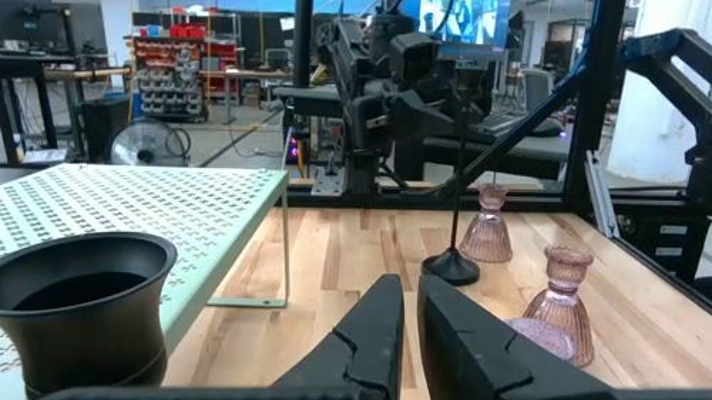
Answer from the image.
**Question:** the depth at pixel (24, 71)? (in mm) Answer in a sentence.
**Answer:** The estimated depth of pixel (24, 71) from the camera is 2973 millimeters.

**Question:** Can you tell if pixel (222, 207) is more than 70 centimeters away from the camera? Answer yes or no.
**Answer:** no

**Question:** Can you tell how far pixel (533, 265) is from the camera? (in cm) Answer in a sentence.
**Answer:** From the viewpoint of this photo, pixel (533, 265) is 56.1 centimeters away.

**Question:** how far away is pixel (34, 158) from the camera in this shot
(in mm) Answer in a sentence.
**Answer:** The depth of pixel (34, 158) is 3250 millimeters.

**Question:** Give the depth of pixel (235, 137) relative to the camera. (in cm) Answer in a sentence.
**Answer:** Pixel (235, 137) lies at roughly 383.1 centimeters from the camera.

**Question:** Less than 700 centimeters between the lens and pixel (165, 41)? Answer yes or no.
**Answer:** yes

